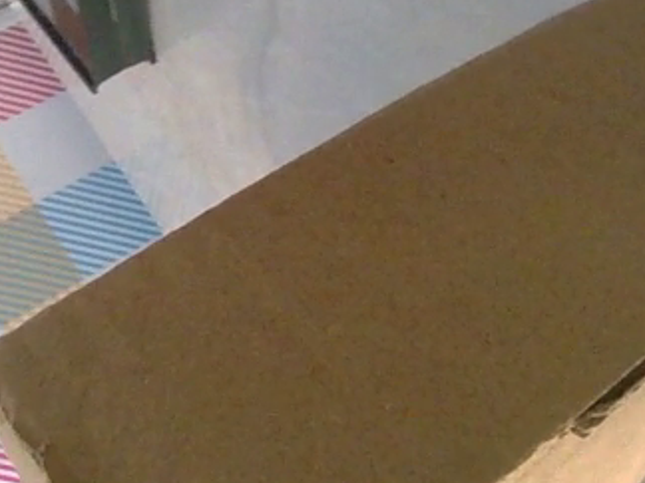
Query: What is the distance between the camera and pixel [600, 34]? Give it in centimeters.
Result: approximately 14 cm
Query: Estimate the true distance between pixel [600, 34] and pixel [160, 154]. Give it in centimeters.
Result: approximately 45 cm
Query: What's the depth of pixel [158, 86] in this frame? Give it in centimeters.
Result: approximately 49 cm
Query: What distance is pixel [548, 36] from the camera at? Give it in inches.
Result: approximately 5 in
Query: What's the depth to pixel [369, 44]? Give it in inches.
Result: approximately 11 in
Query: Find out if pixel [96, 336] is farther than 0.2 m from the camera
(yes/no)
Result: no
